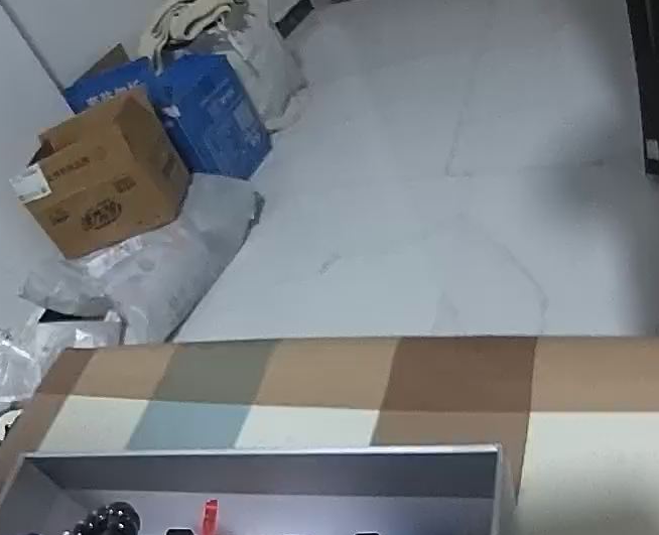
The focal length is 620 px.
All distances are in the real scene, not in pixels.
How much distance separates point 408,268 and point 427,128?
1.521ft

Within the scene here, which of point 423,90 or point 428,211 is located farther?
point 423,90

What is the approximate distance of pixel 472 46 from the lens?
63.79 inches

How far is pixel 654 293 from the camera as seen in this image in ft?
2.597

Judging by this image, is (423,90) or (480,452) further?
(423,90)

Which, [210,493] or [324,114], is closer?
[210,493]

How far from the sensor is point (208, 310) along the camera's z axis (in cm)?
109.5

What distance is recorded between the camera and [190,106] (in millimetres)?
1248

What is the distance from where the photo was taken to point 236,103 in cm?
138.0

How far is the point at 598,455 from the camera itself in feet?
0.662

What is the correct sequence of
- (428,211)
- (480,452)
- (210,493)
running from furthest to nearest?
(428,211)
(210,493)
(480,452)

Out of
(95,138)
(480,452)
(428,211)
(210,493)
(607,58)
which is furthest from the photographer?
(607,58)

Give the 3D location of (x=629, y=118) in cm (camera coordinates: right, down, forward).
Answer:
(60.2, -32.4, 113.4)

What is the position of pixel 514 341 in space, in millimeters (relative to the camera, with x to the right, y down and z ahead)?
(80, 29, 259)

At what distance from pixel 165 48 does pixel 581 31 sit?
106.6cm

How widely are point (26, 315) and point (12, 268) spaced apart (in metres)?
0.102

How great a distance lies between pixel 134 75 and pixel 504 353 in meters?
1.153

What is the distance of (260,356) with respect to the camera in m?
0.308

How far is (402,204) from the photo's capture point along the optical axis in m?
1.147

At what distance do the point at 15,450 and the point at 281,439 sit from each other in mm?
175

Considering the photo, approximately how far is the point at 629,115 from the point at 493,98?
0.324 meters

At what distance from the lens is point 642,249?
0.859 metres

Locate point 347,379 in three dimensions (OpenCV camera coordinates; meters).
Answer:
(0.008, 0.050, 0.276)
